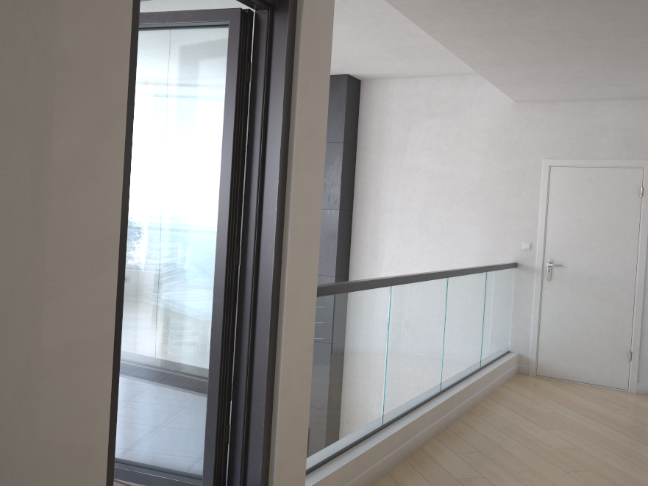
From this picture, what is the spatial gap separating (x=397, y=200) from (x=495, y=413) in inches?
110

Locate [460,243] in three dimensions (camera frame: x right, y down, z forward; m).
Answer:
(1.42, 0.01, 6.74)

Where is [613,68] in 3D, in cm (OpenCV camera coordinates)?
(220, -133, 489)

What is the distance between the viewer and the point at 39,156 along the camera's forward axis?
1.50 metres

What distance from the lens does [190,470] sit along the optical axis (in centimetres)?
278

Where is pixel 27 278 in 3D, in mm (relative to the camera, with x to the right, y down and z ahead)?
(-647, 77, 1443)

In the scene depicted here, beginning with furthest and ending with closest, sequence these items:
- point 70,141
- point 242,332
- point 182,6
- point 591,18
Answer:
point 591,18 > point 182,6 > point 242,332 > point 70,141

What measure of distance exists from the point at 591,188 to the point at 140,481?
16.1ft

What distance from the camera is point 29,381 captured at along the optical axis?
1544mm

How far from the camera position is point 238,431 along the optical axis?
2.72m

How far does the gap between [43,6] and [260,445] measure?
187 centimetres

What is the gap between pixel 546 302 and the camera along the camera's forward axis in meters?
6.31

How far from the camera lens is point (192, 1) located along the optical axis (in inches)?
119

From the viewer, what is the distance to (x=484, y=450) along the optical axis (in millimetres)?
4171

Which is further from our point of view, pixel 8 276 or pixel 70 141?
pixel 70 141

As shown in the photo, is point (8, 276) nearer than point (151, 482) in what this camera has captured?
Yes

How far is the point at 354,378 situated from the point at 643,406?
3.29m

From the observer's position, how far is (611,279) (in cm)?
602

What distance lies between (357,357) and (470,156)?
375 cm

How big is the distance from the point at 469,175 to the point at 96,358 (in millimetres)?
5383

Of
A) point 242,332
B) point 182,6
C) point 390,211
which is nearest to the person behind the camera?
point 242,332

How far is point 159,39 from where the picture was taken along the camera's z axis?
9.19ft

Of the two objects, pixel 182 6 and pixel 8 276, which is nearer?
pixel 8 276
